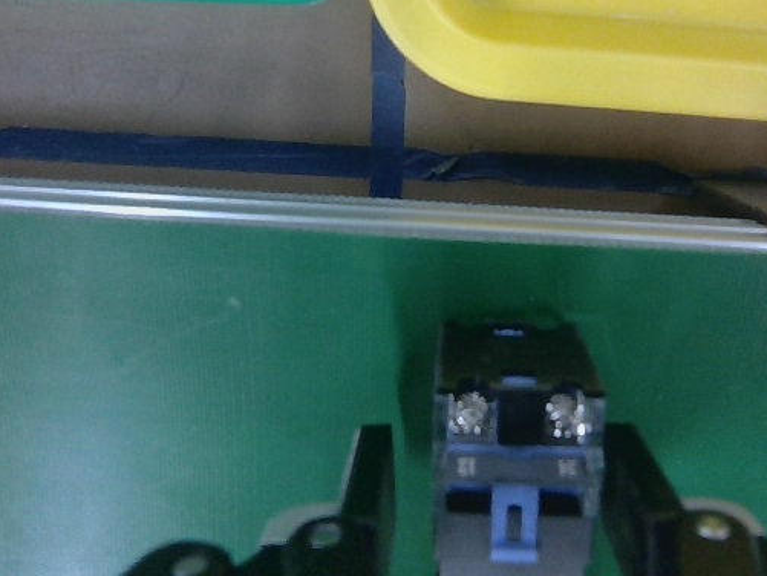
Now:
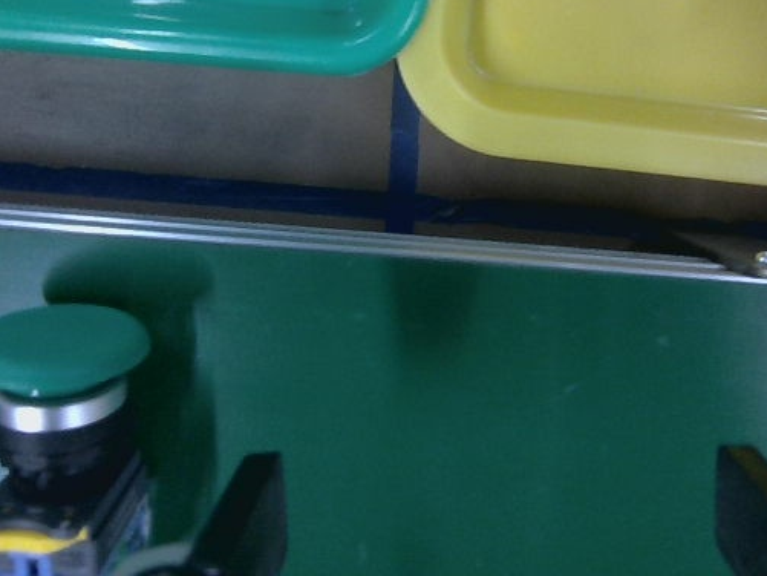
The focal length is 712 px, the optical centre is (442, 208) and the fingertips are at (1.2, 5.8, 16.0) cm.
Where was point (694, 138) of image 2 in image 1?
[737, 69]
